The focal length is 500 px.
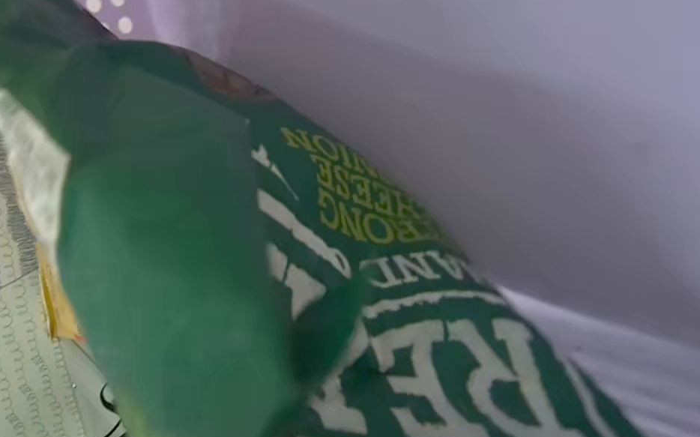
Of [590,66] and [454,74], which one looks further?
[454,74]

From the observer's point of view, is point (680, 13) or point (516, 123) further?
point (516, 123)

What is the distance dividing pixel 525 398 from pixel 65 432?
0.866 meters

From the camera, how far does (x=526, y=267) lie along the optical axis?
20.5 centimetres

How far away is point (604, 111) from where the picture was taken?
0.547 feet

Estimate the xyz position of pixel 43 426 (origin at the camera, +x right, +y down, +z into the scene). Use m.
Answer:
(-0.473, 0.303, 0.746)

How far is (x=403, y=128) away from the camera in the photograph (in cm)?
20.7

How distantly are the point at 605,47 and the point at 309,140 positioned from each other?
0.289 ft

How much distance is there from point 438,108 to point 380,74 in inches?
1.02

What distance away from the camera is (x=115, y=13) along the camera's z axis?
24.8 cm

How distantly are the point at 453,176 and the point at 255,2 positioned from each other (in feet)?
0.368

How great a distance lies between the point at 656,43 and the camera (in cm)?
15.2

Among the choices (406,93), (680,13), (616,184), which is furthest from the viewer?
(406,93)

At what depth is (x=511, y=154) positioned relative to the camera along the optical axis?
188 millimetres

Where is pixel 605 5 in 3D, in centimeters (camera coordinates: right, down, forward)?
(6.8, -5.6, 15.3)

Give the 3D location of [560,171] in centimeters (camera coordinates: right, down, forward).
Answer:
(6.4, -1.6, 18.2)

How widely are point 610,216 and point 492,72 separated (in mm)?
53

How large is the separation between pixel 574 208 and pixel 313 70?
4.20 inches

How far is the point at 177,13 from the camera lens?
0.255 metres

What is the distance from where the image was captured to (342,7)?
198 mm

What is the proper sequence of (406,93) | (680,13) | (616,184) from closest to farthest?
(680,13) → (616,184) → (406,93)

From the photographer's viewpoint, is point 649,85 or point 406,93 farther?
point 406,93

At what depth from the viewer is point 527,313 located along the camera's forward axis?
214 mm
